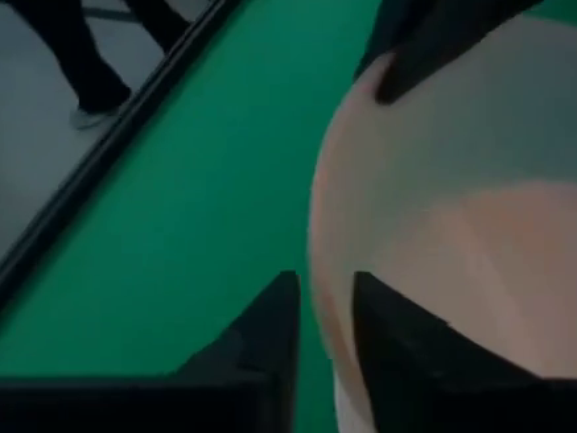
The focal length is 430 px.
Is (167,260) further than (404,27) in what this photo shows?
Yes

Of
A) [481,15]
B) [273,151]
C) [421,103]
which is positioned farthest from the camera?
[273,151]

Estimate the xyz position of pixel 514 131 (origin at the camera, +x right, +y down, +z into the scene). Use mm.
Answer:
(93, -35, 174)

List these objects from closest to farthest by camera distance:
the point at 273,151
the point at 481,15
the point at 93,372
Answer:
the point at 481,15
the point at 93,372
the point at 273,151

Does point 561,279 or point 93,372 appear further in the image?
point 93,372

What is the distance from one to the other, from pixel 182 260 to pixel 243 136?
135 mm

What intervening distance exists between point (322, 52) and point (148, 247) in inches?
10.39

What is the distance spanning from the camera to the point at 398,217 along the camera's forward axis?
16.2cm

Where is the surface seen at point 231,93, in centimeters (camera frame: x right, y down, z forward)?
(-6.0, -12.9, 45.0)

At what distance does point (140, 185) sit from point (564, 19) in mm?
421

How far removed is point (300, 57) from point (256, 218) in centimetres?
19.9

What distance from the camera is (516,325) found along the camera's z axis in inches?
6.49

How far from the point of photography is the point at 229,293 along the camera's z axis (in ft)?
1.06

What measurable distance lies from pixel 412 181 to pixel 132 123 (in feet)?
1.20

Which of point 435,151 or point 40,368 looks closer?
point 435,151

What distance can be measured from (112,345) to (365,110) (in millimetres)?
278

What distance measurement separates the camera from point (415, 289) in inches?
6.27

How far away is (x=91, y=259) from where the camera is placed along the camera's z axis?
377mm

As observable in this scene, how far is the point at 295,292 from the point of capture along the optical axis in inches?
3.71

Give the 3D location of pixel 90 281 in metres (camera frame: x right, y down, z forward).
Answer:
(-0.168, 0.056, 0.363)

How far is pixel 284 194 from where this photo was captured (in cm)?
36.1

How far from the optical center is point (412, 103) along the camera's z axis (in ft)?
0.51

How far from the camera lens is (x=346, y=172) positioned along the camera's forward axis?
0.14 meters
